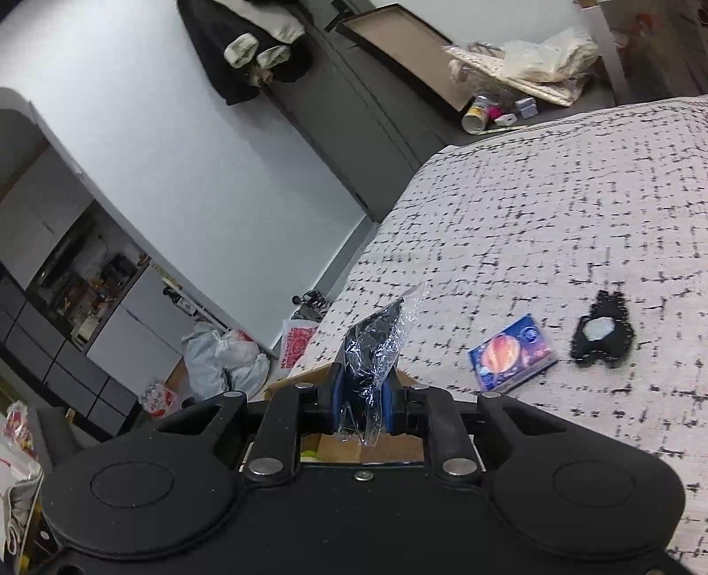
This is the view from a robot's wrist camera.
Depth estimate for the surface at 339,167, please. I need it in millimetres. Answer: About 1604 mm.
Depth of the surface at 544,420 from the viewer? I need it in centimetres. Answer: About 7.1 cm.
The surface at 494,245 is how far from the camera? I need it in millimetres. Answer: About 385 mm.
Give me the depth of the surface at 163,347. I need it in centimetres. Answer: About 209.4 cm.
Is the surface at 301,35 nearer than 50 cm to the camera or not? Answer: No.
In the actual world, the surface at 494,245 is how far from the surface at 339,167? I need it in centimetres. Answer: About 138.0 cm.
